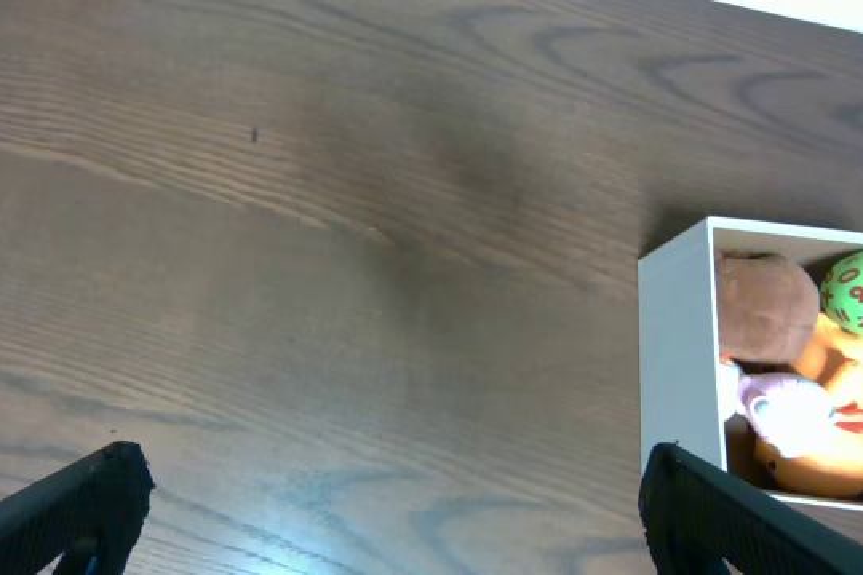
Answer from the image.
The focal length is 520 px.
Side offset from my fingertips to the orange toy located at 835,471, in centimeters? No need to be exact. It comes to 32 cm to the right.
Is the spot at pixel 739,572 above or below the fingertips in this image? In the image, the spot at pixel 739,572 is below the fingertips.
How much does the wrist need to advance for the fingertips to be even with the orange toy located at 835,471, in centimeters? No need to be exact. The orange toy located at 835,471 is 20 cm ahead.
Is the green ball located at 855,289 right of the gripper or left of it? Pretty sure it's right.
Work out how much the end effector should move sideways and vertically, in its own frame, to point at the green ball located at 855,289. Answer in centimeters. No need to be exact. It's 34 cm to the right and 9 cm down in the gripper's frame.
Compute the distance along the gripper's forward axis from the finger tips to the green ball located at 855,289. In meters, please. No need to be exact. 0.26 m more.
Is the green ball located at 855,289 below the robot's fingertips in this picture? No.
